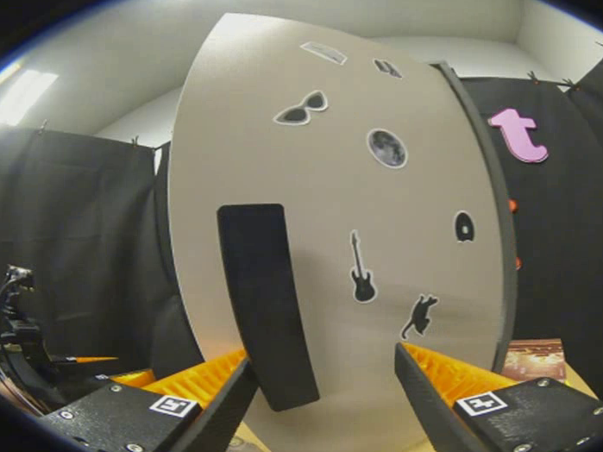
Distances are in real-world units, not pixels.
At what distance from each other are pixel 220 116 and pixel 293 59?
0.10 meters

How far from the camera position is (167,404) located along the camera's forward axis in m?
0.06

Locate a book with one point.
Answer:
[533,357]

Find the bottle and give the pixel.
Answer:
(247, 450)

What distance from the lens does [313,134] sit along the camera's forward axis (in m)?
0.18

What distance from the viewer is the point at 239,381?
9.7cm

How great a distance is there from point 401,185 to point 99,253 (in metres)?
1.02

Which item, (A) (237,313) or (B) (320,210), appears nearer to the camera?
(A) (237,313)

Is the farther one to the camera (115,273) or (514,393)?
(115,273)

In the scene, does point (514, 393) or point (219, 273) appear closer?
point (514, 393)

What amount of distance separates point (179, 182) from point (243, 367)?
0.11 meters

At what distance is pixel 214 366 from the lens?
10.7 cm

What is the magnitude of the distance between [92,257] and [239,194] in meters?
1.00

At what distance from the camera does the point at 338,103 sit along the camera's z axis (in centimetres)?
19.9

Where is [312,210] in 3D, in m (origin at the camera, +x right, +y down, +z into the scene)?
(0.007, -0.010, 0.167)

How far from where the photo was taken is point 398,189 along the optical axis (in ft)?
0.67

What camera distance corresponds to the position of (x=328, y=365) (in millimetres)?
153

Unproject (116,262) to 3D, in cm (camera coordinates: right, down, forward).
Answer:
(-64.2, 12.9, 78.5)

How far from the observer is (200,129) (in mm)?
144
